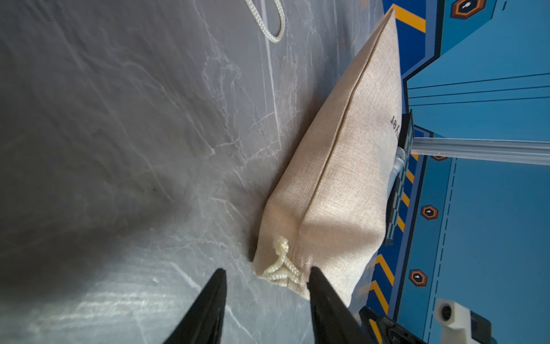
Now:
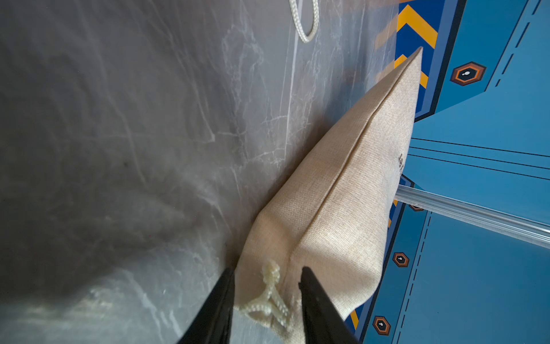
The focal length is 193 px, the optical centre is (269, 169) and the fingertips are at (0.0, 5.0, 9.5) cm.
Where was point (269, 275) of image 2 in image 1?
[280, 247]
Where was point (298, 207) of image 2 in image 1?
[298, 189]
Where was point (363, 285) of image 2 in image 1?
[368, 242]
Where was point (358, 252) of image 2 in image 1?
[359, 215]
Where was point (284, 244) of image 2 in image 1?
[291, 222]
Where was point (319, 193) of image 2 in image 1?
[315, 173]
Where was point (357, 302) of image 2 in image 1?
[362, 257]
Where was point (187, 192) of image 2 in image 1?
[203, 197]
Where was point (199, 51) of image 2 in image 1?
[186, 89]
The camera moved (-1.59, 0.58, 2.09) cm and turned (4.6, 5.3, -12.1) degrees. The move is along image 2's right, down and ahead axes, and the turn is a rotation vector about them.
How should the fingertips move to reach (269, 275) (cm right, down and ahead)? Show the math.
Same point in image 1: (280, 247)
Lens distortion: small
With the camera's turn undone = (280, 247) rotated by (-4.6, -5.3, 12.1) degrees = (243, 265)
Disparity in x = 243 - 269 = -26 px
Pixels from centre = 243 - 269 = -26 px
Depth = (focal length · move right - pixels from centre · move ahead) / disparity = (193 · (-1.59) - (-26) · 2.09) / (-26) = (-306.87 - (-54.34)) / (-26) = -252.53 / (-26) = 9.7 cm
Right of the camera ≈ 0.0 cm
Down from the camera ≈ 5.0 cm
Offset = (right, down, depth) - fingertips = (0.0, 5.0, 9.7) - (0.0, 5.0, 9.5) = (0.0, 0.0, 0.2) cm
Between the fingers? yes
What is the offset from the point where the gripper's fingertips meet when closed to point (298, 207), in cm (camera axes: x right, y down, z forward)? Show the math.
Same point in image 1: (298, 189)
Lens distortion: small
With the camera's turn undone = (298, 189) rotated by (-4.6, -5.3, 12.1) degrees = (274, 208)
Disparity in x = 274 - 298 = -24 px
Pixels from centre = 274 - 269 = 5 px
Depth = (focal length · move right - pixels from centre · move ahead) / disparity = (193 · (-1.59) - 5 · 2.09) / (-24) = (-306.87 - 10.45) / (-24) = -317.32 / (-24) = 13.2 cm
Right of the camera = (x - centre x) · depth / focal length = (298 - 269) · 13.2 / 193 = 2.0 cm
Down from the camera = (y - centre y) · depth / focal length = (207 - 169) · 13.2 / 193 = 2.6 cm
Offset = (right, down, depth) - fingertips = (2.0, 2.6, 13.2) - (0.0, 5.0, 9.5) = (2.0, -2.4, 3.7) cm
Between the fingers? no
